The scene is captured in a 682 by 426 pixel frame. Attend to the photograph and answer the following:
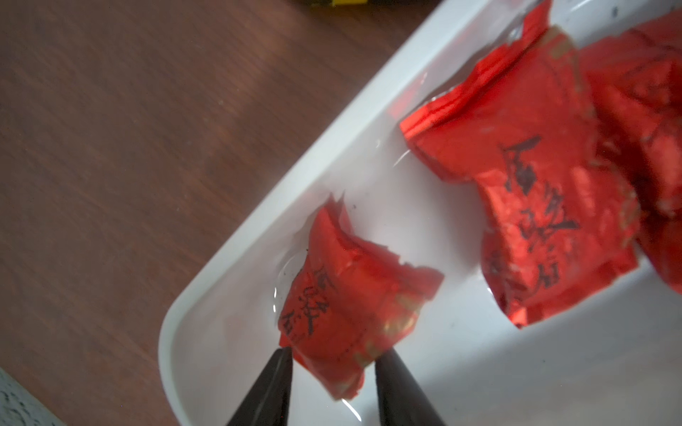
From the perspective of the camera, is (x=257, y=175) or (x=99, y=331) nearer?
(x=257, y=175)

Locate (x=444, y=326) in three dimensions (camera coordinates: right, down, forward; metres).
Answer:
(0.060, 0.056, 0.132)

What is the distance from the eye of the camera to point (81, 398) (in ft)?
0.876

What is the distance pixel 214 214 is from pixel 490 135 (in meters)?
0.149

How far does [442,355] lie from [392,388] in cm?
8.4

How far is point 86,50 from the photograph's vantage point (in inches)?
5.74

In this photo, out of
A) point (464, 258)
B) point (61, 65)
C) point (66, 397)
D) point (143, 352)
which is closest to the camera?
point (464, 258)

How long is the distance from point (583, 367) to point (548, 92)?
0.436ft

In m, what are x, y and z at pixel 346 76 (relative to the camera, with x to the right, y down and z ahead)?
(0.005, -0.062, 0.112)

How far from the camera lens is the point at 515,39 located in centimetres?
7.5

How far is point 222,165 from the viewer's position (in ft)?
0.466

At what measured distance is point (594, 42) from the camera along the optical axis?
8.4cm

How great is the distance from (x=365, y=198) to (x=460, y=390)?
0.121m

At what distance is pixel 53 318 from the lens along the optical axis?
24.0 cm

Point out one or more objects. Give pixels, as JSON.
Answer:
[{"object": "small red foil sachet", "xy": [354, 295]}]

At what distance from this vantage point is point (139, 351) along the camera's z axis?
21.5 centimetres

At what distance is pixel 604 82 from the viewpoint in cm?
7.0

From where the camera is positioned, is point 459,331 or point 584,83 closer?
point 584,83
